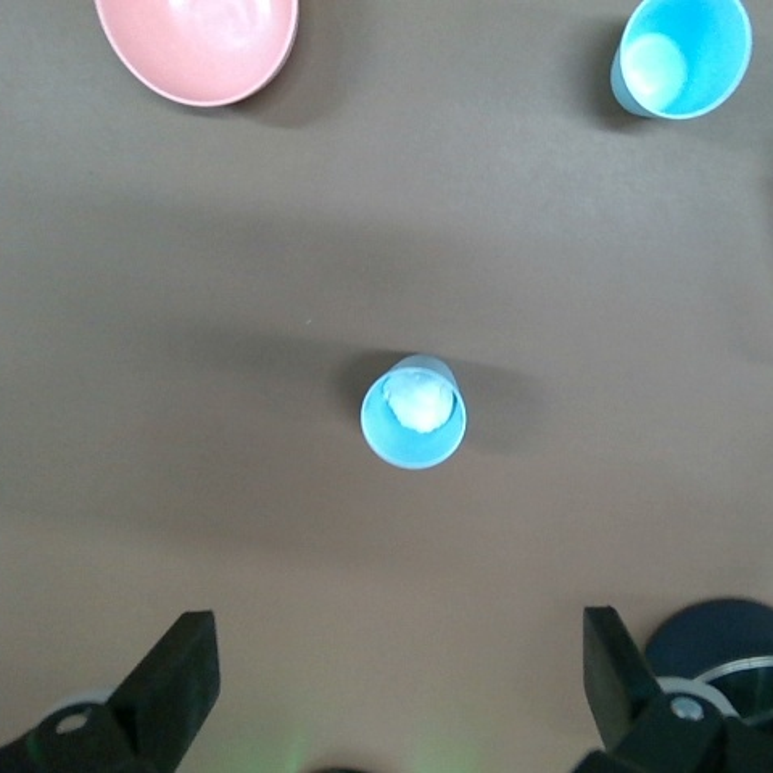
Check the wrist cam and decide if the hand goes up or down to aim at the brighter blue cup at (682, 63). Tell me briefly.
Up, in the image.
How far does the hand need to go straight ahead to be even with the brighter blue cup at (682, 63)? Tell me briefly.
Around 11.8 inches forward.
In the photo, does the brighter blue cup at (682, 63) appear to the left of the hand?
No.
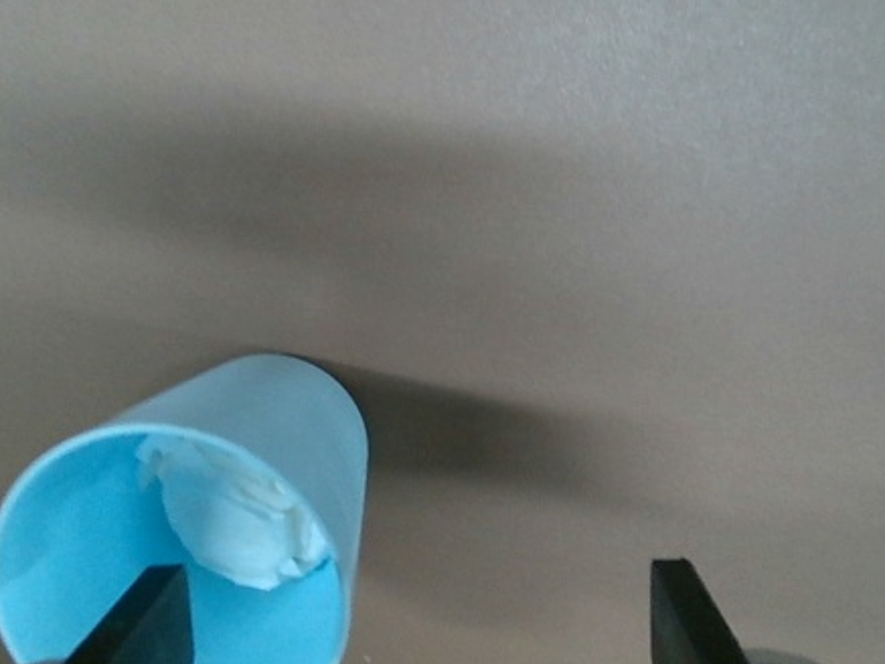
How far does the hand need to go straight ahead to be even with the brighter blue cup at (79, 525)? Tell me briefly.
Around 1.2 inches forward.
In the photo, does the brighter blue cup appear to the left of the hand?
Yes.
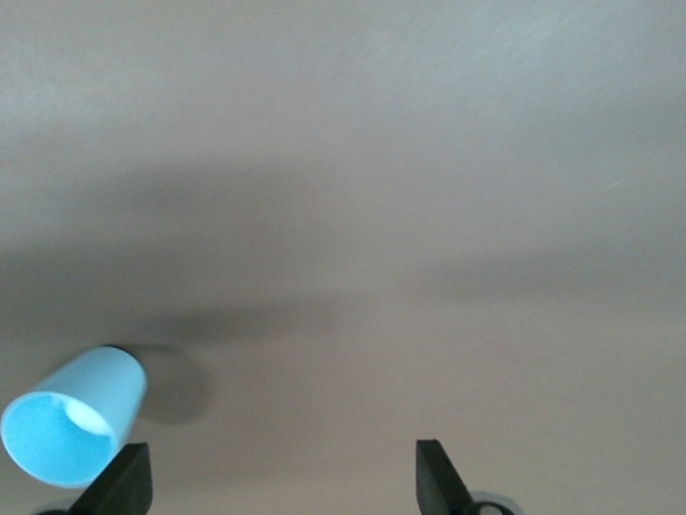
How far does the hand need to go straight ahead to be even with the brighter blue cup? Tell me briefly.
Around 5.9 inches forward.
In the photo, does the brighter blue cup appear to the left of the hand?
Yes.
